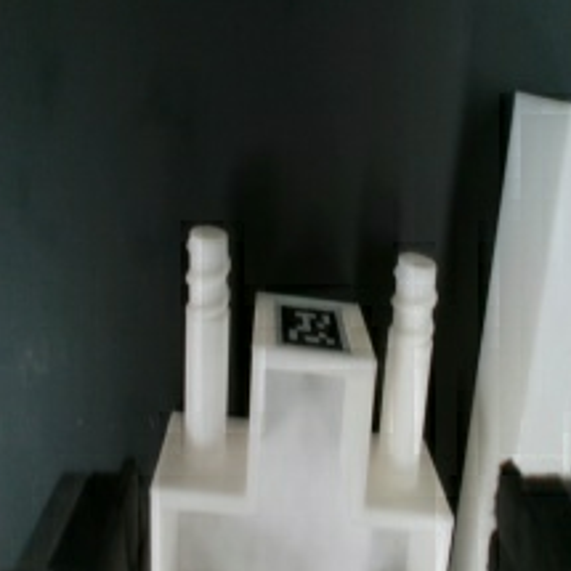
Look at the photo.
which nearer point (155, 410) vs the white bar seen at (535, 280): the white bar seen at (535, 280)
spatial distance the white bar seen at (535, 280) to point (320, 330): 7 centimetres
point (189, 468) distance from viewpoint: 14 centimetres
point (394, 487) depth: 15 centimetres
